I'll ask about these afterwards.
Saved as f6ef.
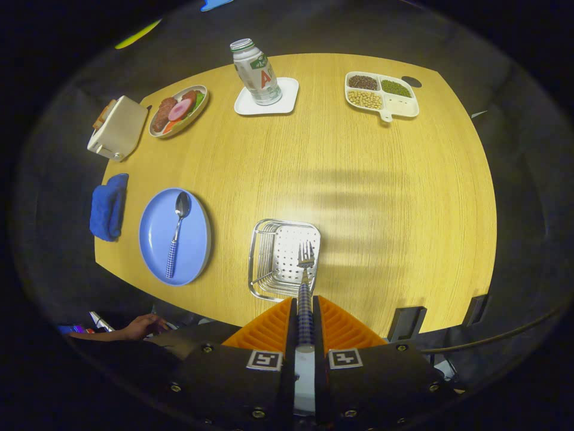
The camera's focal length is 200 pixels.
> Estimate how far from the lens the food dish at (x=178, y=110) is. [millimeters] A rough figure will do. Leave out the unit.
400
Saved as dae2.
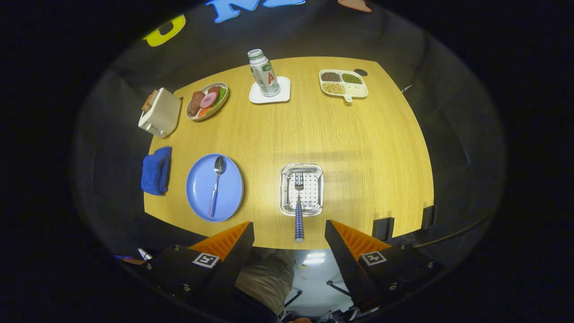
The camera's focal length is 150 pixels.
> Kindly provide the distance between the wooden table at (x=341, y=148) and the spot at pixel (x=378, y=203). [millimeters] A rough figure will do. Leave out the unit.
183
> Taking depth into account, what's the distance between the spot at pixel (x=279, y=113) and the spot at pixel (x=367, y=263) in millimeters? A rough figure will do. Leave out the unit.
436
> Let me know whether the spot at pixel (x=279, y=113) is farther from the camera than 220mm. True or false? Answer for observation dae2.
True.
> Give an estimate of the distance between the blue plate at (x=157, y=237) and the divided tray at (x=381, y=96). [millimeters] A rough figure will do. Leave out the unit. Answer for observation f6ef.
581
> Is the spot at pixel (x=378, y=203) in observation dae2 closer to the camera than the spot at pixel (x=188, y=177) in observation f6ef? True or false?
True.
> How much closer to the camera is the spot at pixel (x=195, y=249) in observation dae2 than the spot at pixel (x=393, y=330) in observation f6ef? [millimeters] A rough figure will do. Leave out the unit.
152
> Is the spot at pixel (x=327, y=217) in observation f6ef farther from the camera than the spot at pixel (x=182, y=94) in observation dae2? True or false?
False.
